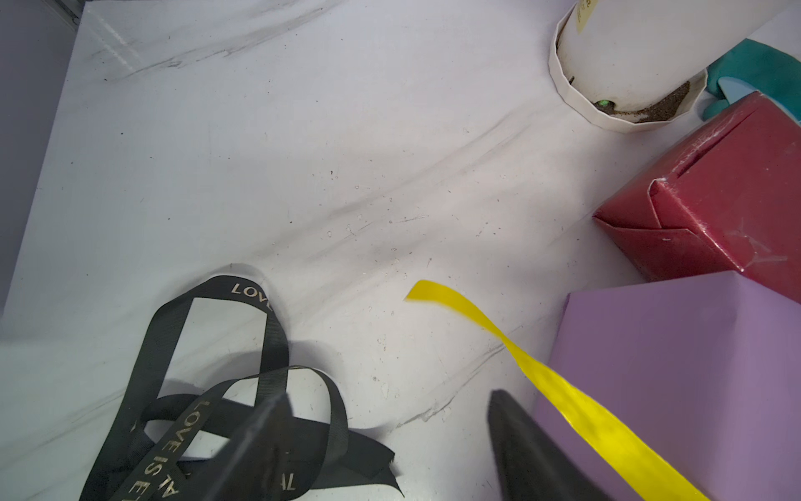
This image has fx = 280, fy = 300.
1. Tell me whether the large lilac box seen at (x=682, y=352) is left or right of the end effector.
For the large lilac box seen at (x=682, y=352), it's right.
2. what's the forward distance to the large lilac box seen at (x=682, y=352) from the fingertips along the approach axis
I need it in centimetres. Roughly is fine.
Around 4 cm to go.
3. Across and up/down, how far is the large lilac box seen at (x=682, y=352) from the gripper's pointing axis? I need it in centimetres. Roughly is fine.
To line the gripper up with the large lilac box seen at (x=682, y=352) in its own frame, it should move 15 cm to the right and 2 cm down.
